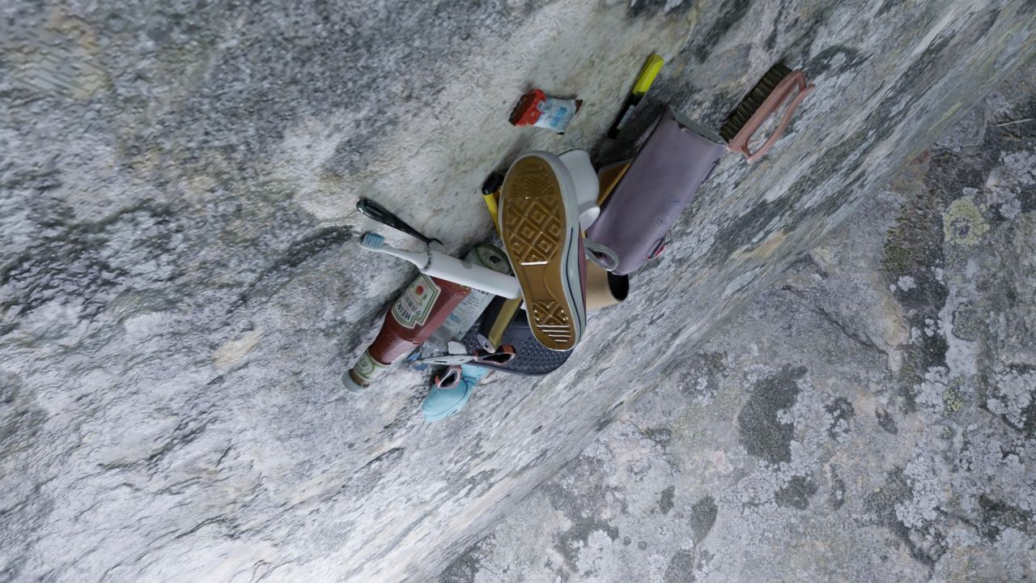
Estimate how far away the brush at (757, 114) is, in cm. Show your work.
Edge pixels: (799, 69), (733, 152)
Actual size across the view ≈ 15.9 cm
Apparent size = √((799 - 733)² + (152 - 69)²) = 106 px
Focal length ≈ 740 px
Distance = focal length · actual size / apparent size = 740 · 15.9 / 106 = 111.0 cm
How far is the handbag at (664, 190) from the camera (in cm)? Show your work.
Edge pixels: (709, 130), (614, 274)
Actual size across the view ≈ 21.5 cm
Apparent size = √((709 - 614)² + (274 - 130)²) = 173 px
Distance = focal length · actual size / apparent size = 740 · 21.5 / 173 = 92.0 cm
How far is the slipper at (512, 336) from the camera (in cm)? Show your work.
Edge pixels: (468, 350), (572, 350)
Actual size across the view ≈ 15.8 cm
Apparent size = 572 - 468 = 104 px
Distance = focal length · actual size / apparent size = 740 · 15.8 / 104 = 112.4 cm
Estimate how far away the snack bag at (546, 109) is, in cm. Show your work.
Edge pixels: (515, 104), (572, 119)
Actual size across the view ≈ 5.9 cm
Apparent size = √((572 - 515)² + (119 - 104)²) = 59 px
Distance = focal length · actual size / apparent size = 740 · 5.9 / 59 = 74.0 cm
